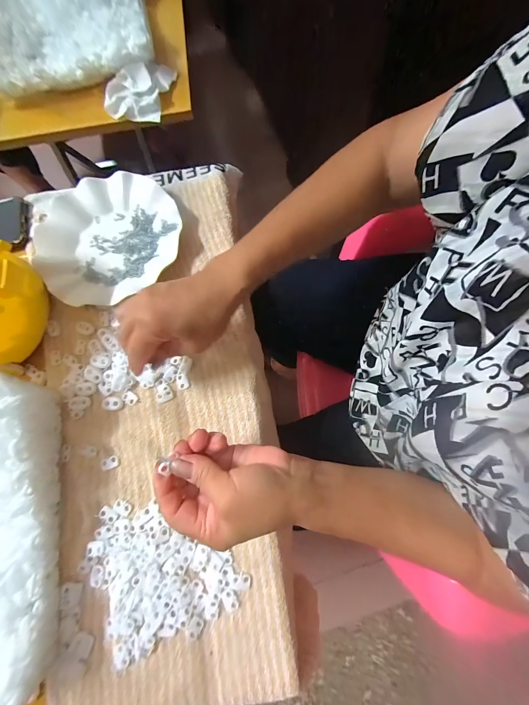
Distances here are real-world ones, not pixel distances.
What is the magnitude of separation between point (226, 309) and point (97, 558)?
0.28 metres

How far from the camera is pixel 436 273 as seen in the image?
0.21 metres

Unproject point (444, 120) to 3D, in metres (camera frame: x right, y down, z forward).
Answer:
(0.132, -0.170, 0.200)

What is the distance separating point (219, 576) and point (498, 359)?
30.2 centimetres

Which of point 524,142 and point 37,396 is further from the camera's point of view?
point 37,396

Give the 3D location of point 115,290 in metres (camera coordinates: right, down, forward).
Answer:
(-0.184, -0.076, 0.338)

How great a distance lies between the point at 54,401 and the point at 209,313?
0.21 meters

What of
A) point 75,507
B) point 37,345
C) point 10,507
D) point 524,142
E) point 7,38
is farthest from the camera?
point 7,38

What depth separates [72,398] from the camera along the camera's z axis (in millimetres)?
313

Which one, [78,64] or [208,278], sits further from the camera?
[78,64]

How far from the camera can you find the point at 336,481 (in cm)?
22.9

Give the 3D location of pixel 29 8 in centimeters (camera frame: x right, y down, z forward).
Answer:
(-38.5, -56.5, 44.9)

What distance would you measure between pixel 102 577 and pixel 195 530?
153mm

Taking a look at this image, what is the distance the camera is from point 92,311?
33.6cm

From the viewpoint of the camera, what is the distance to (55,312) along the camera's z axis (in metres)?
0.34

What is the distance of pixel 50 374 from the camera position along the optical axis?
325 mm

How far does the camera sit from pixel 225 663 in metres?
0.25

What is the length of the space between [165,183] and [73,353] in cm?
26.2

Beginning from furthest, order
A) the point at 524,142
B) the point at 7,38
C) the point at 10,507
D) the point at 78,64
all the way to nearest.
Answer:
the point at 7,38 > the point at 78,64 > the point at 10,507 > the point at 524,142

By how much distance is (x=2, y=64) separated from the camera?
17.24 inches

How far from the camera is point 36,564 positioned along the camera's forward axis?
244 millimetres

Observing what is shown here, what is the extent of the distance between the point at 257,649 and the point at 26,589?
0.710 ft

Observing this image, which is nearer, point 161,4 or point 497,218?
point 497,218
